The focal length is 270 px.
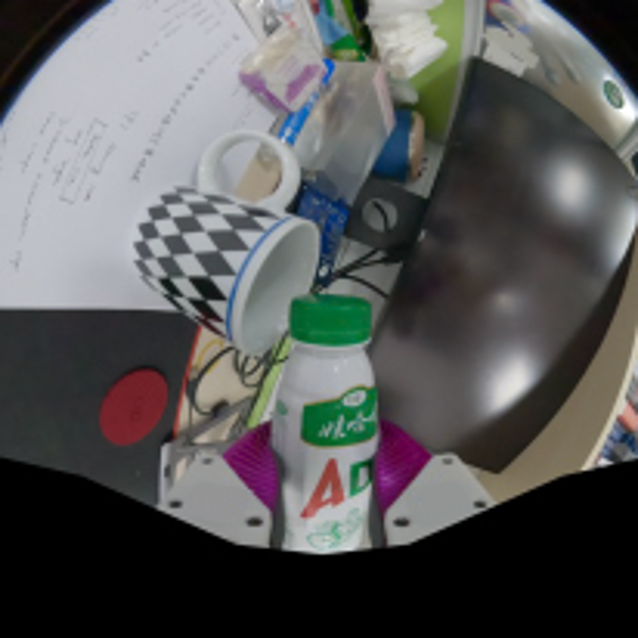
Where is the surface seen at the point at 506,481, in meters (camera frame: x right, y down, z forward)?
(0.308, 0.276, 0.297)

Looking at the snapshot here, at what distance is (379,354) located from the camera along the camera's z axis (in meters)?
0.344

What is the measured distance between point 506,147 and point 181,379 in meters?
0.442

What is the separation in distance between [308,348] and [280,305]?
7.4 cm

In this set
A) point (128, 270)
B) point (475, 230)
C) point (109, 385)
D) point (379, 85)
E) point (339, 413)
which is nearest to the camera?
point (339, 413)

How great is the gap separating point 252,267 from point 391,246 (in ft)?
1.003

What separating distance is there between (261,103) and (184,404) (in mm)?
309

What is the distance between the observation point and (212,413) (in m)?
0.338

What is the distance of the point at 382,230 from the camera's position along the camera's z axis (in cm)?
37.6

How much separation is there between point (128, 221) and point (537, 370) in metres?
0.440

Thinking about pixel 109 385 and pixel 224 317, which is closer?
pixel 224 317

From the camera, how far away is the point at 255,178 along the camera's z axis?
0.660ft

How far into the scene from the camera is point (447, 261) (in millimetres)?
277

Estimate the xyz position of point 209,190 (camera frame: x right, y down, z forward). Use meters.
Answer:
(-0.061, -0.070, 0.129)

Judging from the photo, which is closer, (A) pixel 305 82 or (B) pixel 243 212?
(B) pixel 243 212

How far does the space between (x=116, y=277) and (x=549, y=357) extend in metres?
0.447

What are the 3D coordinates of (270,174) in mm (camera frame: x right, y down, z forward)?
(-44, -130, 218)

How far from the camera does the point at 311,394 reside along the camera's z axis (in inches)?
3.90

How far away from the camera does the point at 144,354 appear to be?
18.6cm

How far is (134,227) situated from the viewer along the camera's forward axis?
0.124m

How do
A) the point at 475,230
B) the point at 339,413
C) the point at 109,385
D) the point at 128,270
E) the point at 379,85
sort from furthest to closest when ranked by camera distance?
the point at 475,230, the point at 379,85, the point at 109,385, the point at 128,270, the point at 339,413

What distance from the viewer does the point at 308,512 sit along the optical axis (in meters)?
0.103

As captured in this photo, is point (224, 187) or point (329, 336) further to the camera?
point (224, 187)
